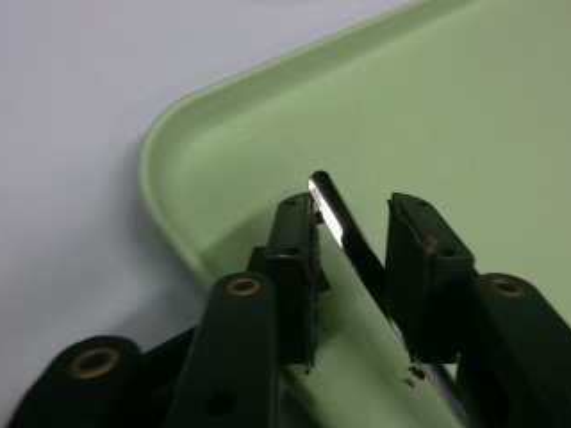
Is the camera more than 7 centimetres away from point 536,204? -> yes
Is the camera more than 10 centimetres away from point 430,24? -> yes
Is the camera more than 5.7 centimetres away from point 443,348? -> yes
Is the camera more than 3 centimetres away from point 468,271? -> yes
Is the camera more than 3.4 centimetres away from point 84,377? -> yes
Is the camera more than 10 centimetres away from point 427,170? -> yes
